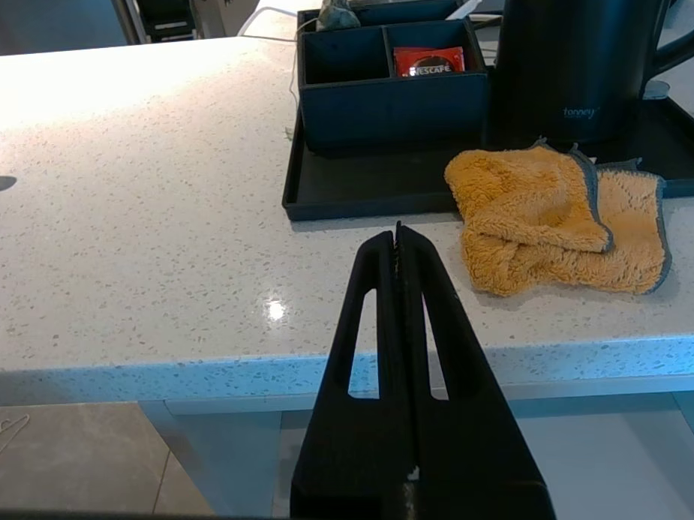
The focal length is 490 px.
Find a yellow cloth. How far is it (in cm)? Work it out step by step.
Position in the image: (553, 217)
Endpoints: (462, 220), (662, 216)
Size in the image = sqrt((662 - 462)^2 + (220 - 216)^2) = 200 px
Actual size ≈ 13.5 cm
Depth = focal length * actual size / size in the image = 490 * 13.5 / 200 = 33.1 cm
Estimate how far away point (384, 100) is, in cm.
40.2
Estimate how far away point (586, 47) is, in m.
0.364
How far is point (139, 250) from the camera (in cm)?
32.9
